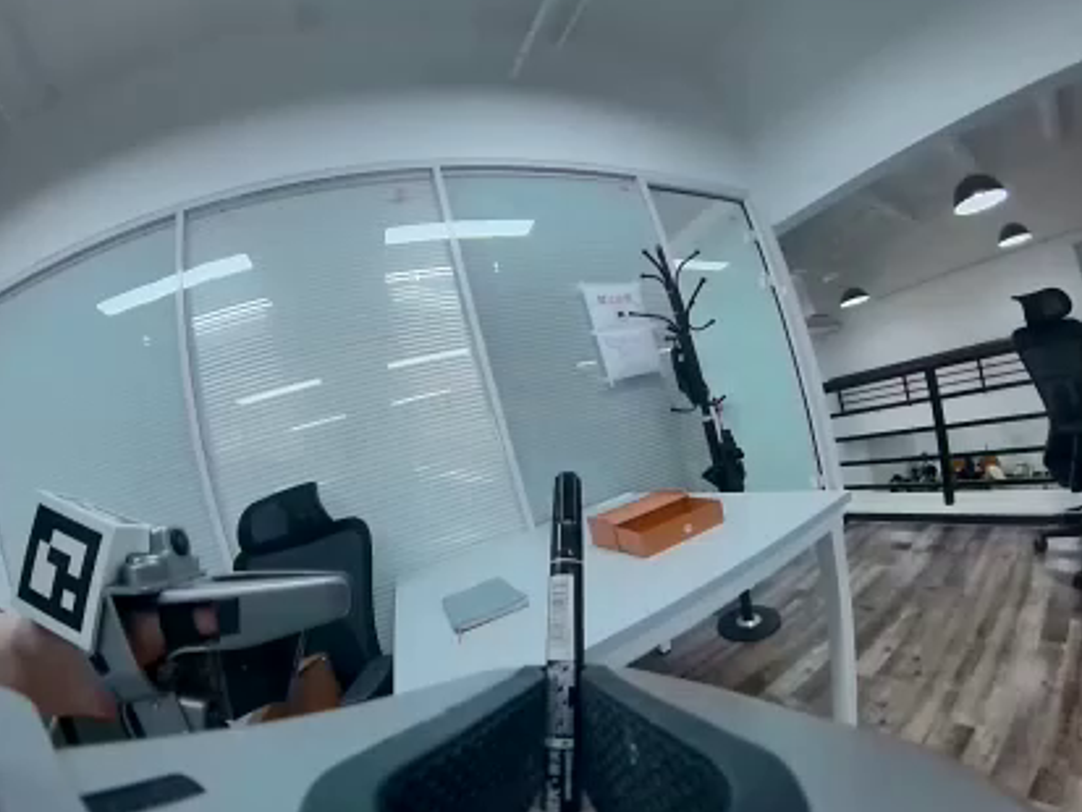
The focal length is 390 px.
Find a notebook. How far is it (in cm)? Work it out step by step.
Position in the image: (470, 609)
Edges: (450, 616), (515, 589)
Size in the image = √((515 − 450)² + (616 − 589)²) = 70 px
True size ≈ 14.7 cm
Distance = focal length × true size / size in the image = 390 × 14.7 / 70 = 81.9 cm
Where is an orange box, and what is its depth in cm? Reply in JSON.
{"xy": [687, 519], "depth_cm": 86.5}
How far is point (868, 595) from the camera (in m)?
1.547
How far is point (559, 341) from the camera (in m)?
1.700
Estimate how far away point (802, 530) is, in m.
0.738
